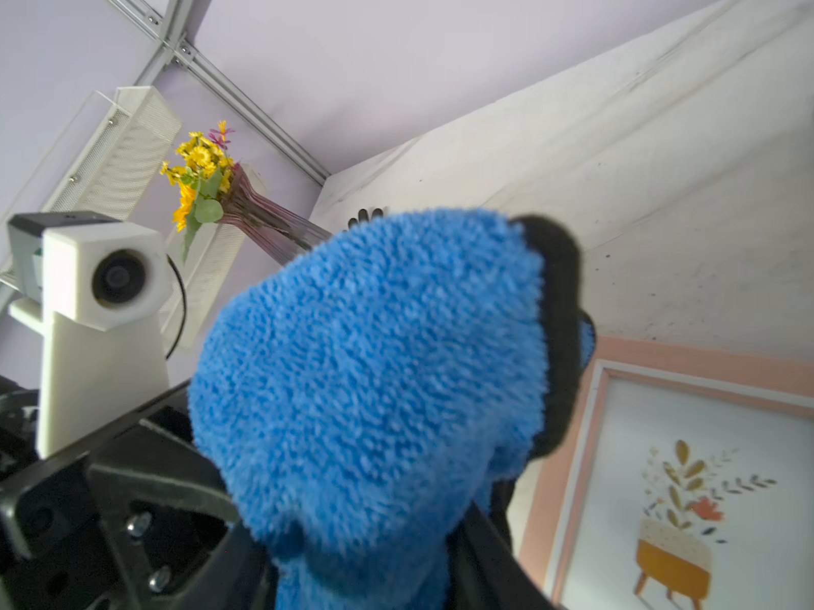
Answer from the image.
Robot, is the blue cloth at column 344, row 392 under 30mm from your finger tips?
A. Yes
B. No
B
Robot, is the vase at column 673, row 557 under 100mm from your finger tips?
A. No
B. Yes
A
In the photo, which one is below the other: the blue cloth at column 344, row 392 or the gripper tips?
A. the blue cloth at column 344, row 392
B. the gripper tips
B
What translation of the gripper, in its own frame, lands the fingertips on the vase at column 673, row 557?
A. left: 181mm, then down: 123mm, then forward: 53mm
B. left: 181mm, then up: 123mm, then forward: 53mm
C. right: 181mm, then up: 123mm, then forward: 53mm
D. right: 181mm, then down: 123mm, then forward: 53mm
D
